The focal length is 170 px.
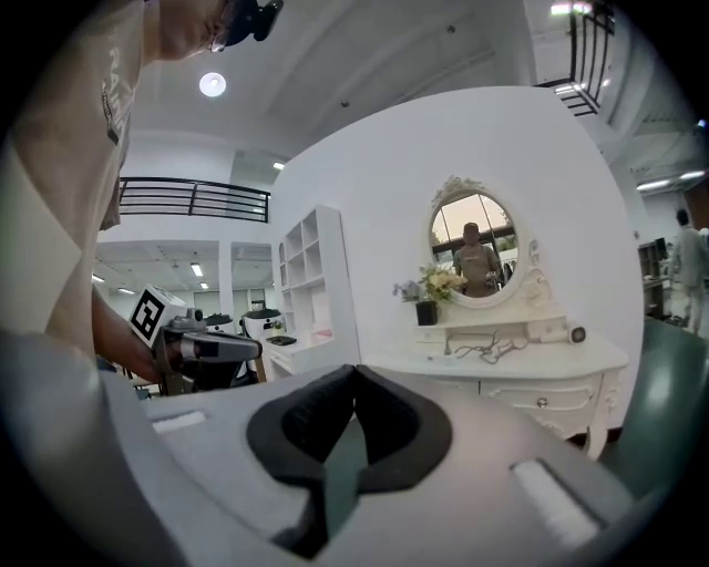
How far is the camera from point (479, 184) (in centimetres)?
69.0

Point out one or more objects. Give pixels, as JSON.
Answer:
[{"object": "hair dryer", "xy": [577, 334]}]

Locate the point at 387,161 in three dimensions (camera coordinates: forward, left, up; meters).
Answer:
(1.116, -0.243, 0.938)

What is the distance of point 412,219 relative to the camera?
1.005 meters

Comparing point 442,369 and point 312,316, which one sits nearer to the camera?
point 442,369

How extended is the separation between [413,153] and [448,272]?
86.0cm

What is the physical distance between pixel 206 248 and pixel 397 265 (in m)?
3.402

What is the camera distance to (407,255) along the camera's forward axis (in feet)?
3.446

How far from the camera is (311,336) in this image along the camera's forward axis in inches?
49.97

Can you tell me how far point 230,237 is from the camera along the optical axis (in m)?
2.587

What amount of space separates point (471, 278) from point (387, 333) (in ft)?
2.260

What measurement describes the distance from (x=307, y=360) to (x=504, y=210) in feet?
4.946

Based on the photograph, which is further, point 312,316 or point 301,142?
point 301,142

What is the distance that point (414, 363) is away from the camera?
61.4cm

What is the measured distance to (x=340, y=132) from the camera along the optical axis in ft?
4.983

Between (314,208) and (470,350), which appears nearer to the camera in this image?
(470,350)

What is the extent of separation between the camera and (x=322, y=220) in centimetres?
140.3

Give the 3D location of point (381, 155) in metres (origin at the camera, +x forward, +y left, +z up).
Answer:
(1.151, -0.209, 1.023)
